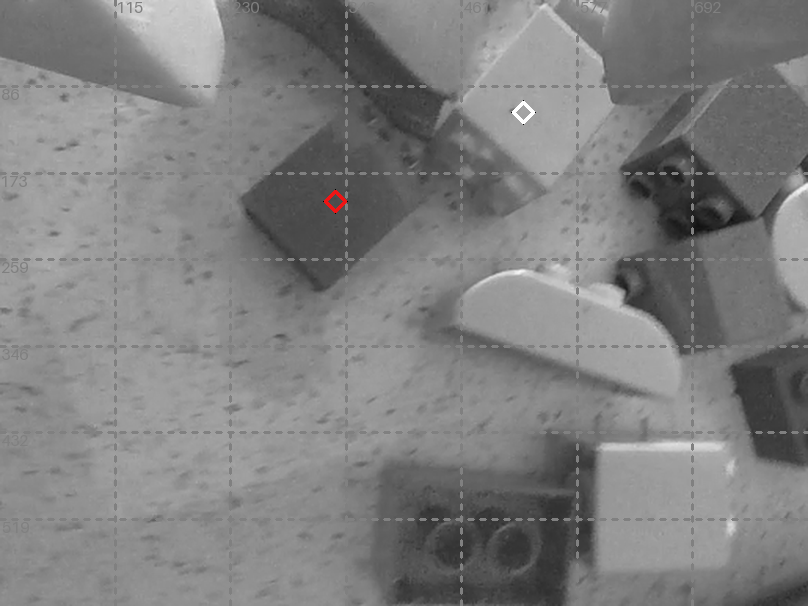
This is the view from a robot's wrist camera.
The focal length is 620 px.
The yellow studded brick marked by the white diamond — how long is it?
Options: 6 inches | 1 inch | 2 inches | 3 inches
2 inches
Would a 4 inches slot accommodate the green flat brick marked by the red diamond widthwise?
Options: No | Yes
Yes
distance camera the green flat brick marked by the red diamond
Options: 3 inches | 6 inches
6 inches
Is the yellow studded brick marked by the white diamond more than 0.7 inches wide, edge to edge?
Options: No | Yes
Yes
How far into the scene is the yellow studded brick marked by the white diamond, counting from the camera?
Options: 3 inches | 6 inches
6 inches
